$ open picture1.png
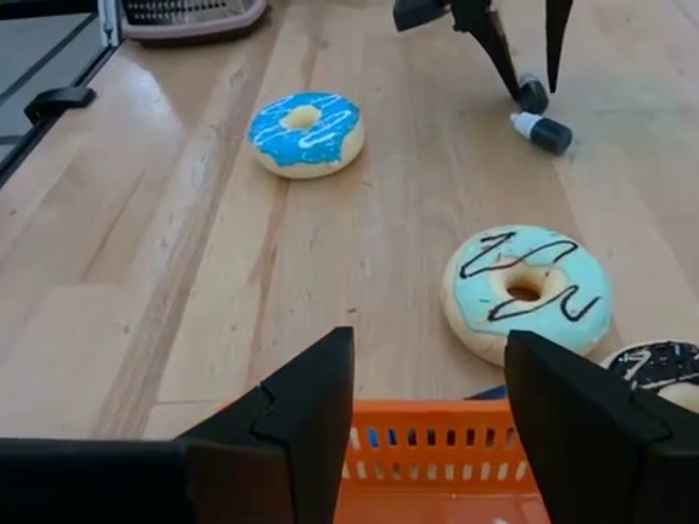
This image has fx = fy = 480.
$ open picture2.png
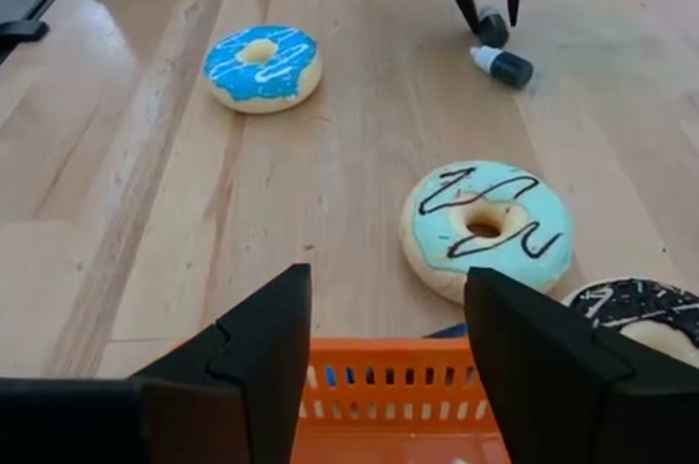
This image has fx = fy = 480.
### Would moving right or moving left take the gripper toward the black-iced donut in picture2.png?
right

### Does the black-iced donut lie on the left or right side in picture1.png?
right

